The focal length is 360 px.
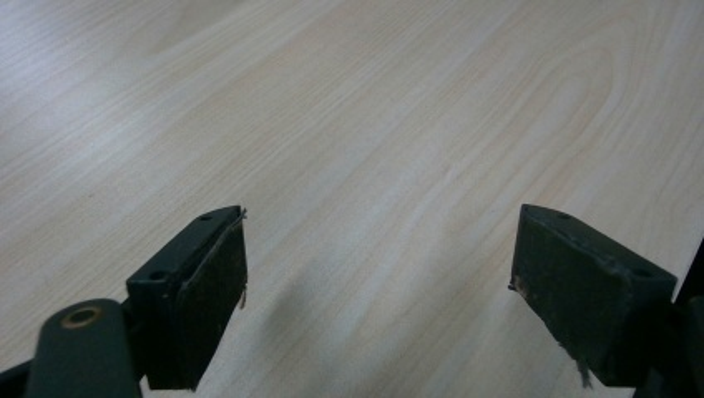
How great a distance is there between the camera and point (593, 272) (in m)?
0.067

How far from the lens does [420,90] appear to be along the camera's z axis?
0.162 m

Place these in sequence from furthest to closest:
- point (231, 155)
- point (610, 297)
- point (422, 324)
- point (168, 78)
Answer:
point (168, 78)
point (231, 155)
point (422, 324)
point (610, 297)

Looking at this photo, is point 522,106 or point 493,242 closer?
point 493,242

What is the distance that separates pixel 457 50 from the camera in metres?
0.175

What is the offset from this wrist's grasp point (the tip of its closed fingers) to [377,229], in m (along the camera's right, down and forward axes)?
(-0.001, 0.003, 0.015)

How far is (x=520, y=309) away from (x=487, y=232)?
27mm

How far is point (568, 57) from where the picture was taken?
0.549 ft

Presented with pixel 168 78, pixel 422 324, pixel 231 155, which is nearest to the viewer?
pixel 422 324

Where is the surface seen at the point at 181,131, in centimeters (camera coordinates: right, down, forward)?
(-7.5, -3.0, 15.9)

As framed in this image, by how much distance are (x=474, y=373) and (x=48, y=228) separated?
16.1 centimetres

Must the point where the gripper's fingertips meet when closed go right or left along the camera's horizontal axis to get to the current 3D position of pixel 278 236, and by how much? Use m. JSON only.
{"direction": "left", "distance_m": 0.036}

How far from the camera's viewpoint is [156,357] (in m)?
0.066

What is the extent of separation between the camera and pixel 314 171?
0.469ft

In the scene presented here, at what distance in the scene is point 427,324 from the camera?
0.111 meters

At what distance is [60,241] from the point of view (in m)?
0.135

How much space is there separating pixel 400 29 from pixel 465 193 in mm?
102

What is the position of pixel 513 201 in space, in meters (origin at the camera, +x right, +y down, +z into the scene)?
(0.059, 0.001, 0.131)

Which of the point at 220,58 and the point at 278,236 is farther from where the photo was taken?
the point at 220,58

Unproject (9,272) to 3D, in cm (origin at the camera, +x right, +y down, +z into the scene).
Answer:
(-12.4, 2.7, 12.9)

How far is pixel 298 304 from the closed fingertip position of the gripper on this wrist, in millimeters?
38

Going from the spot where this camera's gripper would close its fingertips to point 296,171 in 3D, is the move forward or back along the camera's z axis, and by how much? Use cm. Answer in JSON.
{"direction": "forward", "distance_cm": 3.0}

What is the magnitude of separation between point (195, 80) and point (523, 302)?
0.171 meters

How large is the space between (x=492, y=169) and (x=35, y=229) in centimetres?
17.7

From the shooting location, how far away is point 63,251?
5.21 inches

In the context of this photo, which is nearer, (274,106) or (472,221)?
(472,221)
